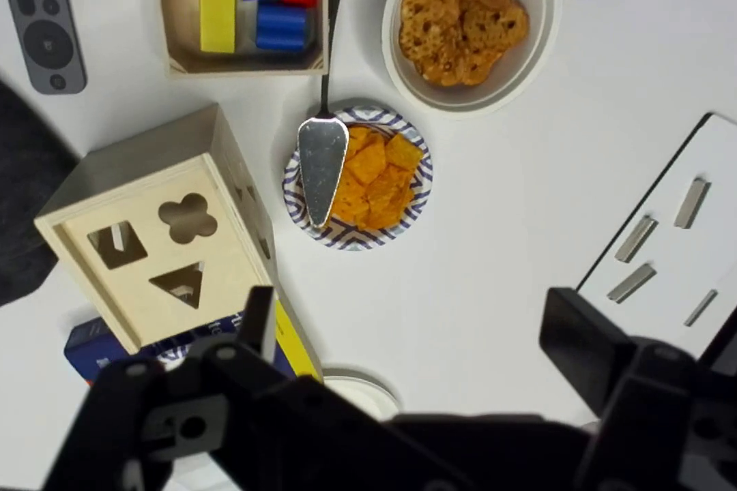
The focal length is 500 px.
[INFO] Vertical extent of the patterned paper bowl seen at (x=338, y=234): 3.5 cm.
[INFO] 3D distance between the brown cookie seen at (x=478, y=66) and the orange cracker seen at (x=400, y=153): 10.4 cm.
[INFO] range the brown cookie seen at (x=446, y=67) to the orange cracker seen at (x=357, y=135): 10.0 cm.
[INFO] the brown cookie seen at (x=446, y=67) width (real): 3.7 cm.
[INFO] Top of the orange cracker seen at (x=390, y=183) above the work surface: 2.4 cm.
